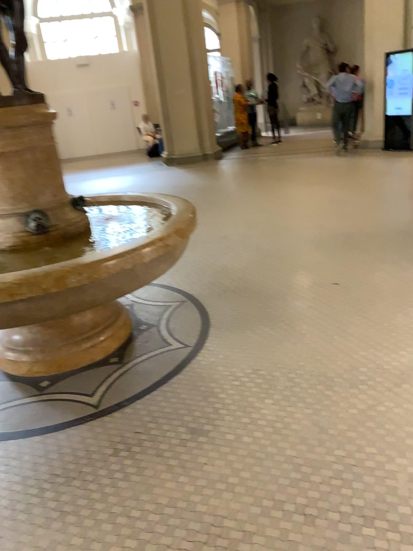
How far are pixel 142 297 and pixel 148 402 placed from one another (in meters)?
1.29

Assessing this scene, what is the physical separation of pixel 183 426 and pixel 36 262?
47.5 inches

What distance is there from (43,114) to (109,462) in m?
1.85

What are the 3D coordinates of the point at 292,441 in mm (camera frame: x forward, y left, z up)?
(1998, -371, -728)

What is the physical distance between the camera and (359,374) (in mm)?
2385

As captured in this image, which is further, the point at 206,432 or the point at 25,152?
the point at 25,152

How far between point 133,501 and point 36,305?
36.9 inches

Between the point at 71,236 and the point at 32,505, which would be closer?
the point at 32,505

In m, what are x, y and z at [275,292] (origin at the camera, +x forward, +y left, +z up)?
(3.45, -0.51, -0.14)

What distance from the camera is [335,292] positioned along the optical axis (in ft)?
10.9

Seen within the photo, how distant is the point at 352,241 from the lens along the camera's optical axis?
437 centimetres

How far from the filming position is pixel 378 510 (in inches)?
64.4

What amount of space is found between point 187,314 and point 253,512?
1.72 meters

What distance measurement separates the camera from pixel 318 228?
4840 mm

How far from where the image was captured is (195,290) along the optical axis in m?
3.65

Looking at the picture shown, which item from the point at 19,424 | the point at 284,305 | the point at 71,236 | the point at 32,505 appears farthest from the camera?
the point at 284,305

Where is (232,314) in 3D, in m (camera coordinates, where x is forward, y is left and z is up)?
(3.19, -0.17, -0.28)

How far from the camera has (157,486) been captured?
1.85 metres

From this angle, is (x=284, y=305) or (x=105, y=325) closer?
(x=105, y=325)

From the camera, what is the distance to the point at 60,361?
272 centimetres

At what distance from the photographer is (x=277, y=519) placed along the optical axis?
1.64 meters

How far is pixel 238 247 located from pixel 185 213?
1.81 m

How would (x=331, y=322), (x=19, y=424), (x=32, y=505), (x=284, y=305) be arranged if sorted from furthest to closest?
1. (x=284, y=305)
2. (x=331, y=322)
3. (x=19, y=424)
4. (x=32, y=505)
